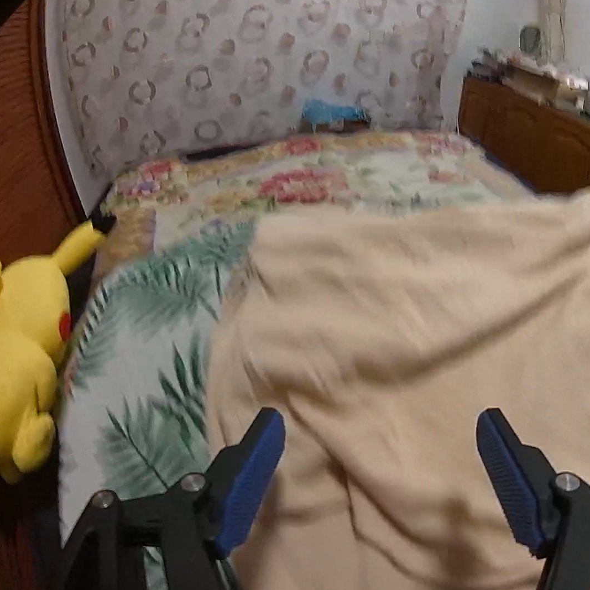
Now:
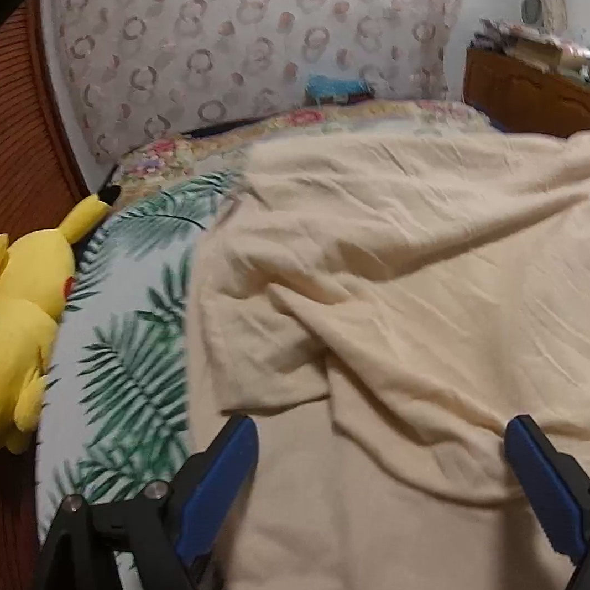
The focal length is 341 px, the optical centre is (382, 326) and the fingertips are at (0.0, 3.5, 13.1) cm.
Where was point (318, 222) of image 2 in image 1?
[331, 330]
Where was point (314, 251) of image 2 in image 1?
[330, 364]
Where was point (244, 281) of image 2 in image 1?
[262, 393]
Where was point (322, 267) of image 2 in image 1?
[337, 380]
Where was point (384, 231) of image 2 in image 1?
[396, 341]
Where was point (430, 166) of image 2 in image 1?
[437, 251]
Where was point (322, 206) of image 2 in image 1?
[333, 304]
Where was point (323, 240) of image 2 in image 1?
[337, 352]
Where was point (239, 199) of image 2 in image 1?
[247, 284]
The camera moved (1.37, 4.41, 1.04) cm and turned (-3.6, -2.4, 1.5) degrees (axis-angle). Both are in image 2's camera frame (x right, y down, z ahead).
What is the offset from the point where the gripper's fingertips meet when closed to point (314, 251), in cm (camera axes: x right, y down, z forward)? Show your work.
Match in image 1: (330, 364)
Lens distortion: small
With the camera's turn undone = (330, 364) rotated by (3.6, 2.4, -1.5) degrees = (345, 343)
Shift in y = 343 - 251 = 92 px
Pixels from centre = 343 - 326 = 17 px
Depth = (focal length * move down - pixels from centre * move ahead) / shift = (341 * 4.41 - 17 * 1.04) / 92 = (1503.81 - 17.68) / 92 = 1486.13 / 92 = 16.2 cm
Right of the camera = (x - centre x) * depth / focal length = (314 - 382) * 16.2 / 341 = -3.2 cm
Down from the camera = (y - centre y) * depth / focal length = (251 - 326) * 16.2 / 341 = -3.6 cm
Offset = (right, down, depth) - fingertips = (-3.2, -3.6, 16.2) - (0.0, 3.5, 13.1) = (-3.2, -7.1, 3.1) cm
If I closed now, would that point be between the fingertips? no
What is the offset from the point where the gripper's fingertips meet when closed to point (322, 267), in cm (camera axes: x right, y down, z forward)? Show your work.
Match in image 1: (337, 380)
Lens distortion: small
With the camera's turn undone = (337, 380) rotated by (3.6, 2.4, -1.5) degrees = (353, 359)
Shift in y = 359 - 267 = 92 px
Pixels from centre = 359 - 326 = 33 px
Depth = (focal length * move down - pixels from centre * move ahead) / shift = (341 * 4.41 - 33 * 1.04) / 92 = (1503.81 - 34.32) / 92 = 1469.49 / 92 = 16.0 cm
Right of the camera = (x - centre x) * depth / focal length = (322 - 382) * 16.0 / 341 = -2.8 cm
Down from the camera = (y - centre y) * depth / focal length = (267 - 326) * 16.0 / 341 = -2.8 cm
Offset = (right, down, depth) - fingertips = (-2.8, -2.8, 16.0) - (0.0, 3.5, 13.1) = (-2.8, -6.3, 2.9) cm
If I closed now, would that point be between the fingertips? no
